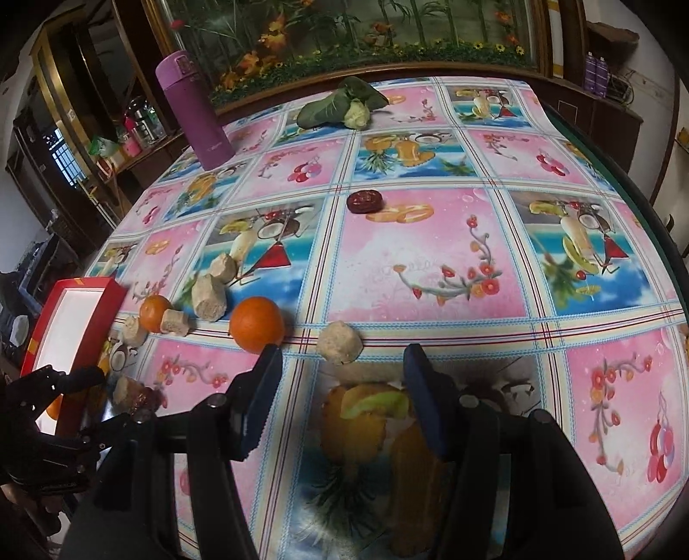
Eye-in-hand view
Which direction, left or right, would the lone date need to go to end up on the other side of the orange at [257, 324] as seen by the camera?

Left.

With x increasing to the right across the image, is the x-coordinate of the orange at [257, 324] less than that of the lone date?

Yes.

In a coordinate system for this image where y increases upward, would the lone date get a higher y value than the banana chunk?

Yes.

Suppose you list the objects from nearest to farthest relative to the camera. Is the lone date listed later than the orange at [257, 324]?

Yes.

